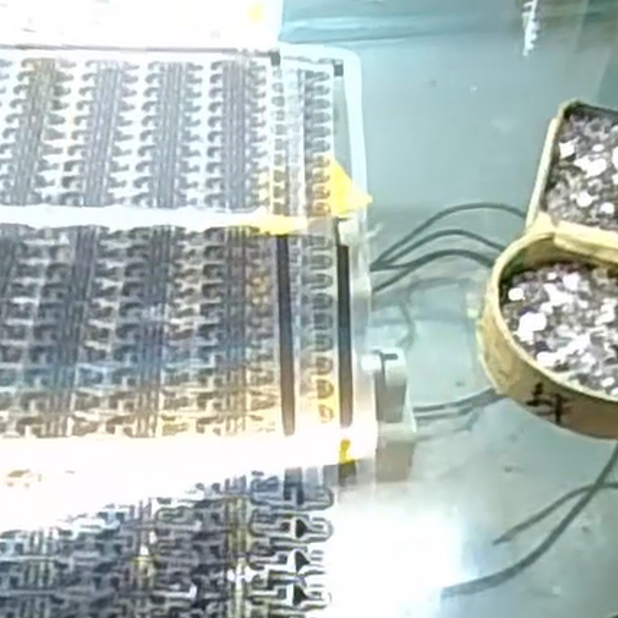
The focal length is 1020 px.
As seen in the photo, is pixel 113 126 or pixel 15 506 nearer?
pixel 15 506

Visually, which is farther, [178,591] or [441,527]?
[441,527]

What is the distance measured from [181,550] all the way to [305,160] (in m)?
0.184

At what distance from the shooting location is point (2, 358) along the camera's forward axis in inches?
13.70

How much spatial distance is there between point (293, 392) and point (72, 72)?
0.206m

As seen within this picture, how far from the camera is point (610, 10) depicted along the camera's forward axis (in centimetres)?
88.2

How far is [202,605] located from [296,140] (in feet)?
0.690

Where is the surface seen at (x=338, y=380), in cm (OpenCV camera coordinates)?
(1.0, 2.4, 34.8)

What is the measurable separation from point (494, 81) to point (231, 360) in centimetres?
52.2

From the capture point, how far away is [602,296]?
39.3 centimetres

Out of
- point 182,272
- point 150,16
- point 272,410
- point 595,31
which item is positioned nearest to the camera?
point 272,410

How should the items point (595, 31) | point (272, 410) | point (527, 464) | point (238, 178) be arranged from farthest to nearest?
point (595, 31), point (527, 464), point (238, 178), point (272, 410)

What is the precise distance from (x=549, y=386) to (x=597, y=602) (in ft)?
0.664

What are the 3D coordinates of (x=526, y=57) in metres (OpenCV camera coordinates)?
(0.174, -0.202, 0.816)

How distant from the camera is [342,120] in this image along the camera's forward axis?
44.9cm

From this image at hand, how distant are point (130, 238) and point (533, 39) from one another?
20.43 inches

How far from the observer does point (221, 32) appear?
48.8 cm

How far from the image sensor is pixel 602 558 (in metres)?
0.525

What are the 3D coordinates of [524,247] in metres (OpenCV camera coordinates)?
(0.083, -0.024, 0.396)

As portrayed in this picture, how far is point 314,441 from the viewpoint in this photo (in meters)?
0.333

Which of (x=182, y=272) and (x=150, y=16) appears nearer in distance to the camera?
(x=182, y=272)

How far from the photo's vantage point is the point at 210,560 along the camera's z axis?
0.309m

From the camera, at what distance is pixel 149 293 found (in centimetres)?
37.2
